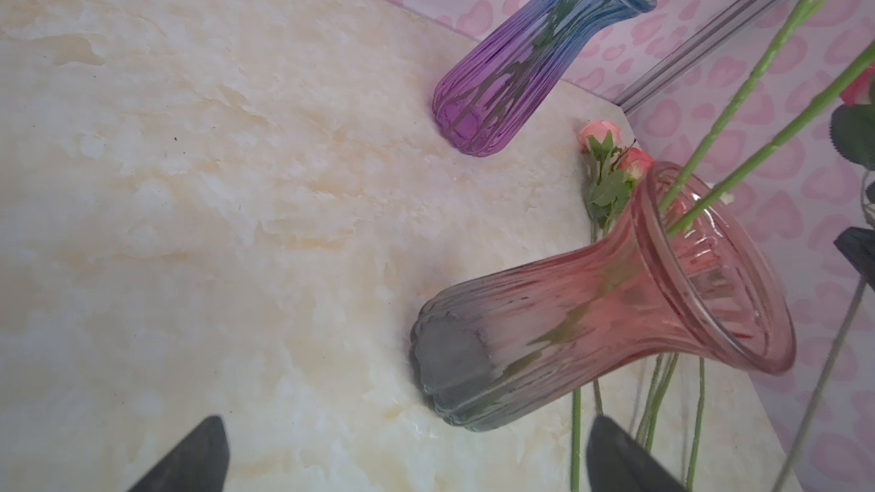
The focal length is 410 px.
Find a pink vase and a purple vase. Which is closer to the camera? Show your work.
Pink vase: at (527, 331), depth ≈ 25.1 cm
Purple vase: at (490, 92), depth ≈ 43.3 cm
Depths: 25.1 < 43.3
Answer: pink vase
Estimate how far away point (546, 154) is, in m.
0.587
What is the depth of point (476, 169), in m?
0.486
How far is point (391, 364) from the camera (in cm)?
31.8
